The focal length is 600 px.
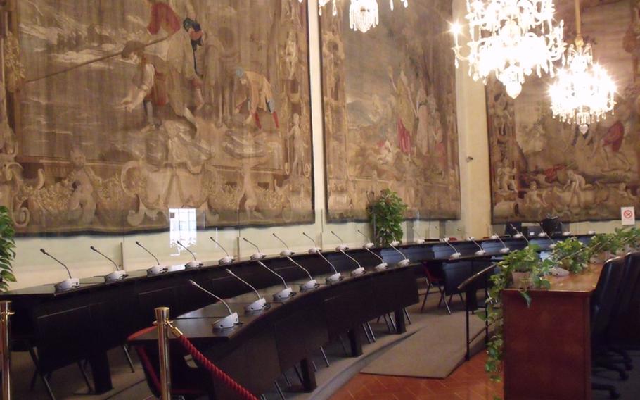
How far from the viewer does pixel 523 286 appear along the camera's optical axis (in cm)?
447

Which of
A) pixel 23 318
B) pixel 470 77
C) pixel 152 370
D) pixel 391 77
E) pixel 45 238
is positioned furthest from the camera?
pixel 470 77

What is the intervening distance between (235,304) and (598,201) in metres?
15.3

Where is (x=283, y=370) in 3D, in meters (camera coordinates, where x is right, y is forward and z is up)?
(-0.30, 5.03, -1.42)

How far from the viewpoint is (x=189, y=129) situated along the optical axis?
891 cm

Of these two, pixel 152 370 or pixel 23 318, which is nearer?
pixel 152 370

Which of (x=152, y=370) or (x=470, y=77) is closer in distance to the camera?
(x=152, y=370)

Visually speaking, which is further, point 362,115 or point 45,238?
point 362,115

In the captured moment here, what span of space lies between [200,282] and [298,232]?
4.15 metres

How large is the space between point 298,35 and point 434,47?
7.59 meters

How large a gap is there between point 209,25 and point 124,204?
11.1 feet

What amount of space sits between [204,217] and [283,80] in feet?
11.3

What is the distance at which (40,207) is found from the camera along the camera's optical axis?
6.65 m

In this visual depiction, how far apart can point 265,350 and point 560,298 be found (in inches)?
88.0

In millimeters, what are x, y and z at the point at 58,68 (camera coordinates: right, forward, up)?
(-3046, 7020, 1525)

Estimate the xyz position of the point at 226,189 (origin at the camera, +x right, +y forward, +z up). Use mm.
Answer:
(-1478, 9508, 161)

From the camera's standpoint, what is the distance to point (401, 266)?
335 inches

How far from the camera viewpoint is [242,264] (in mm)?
8367

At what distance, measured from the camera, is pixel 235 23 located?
10.1 m

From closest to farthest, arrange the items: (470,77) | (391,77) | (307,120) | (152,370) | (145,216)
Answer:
(152,370), (145,216), (307,120), (391,77), (470,77)

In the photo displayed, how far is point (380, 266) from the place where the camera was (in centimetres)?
821

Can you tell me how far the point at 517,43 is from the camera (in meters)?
8.11

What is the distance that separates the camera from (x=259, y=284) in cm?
866
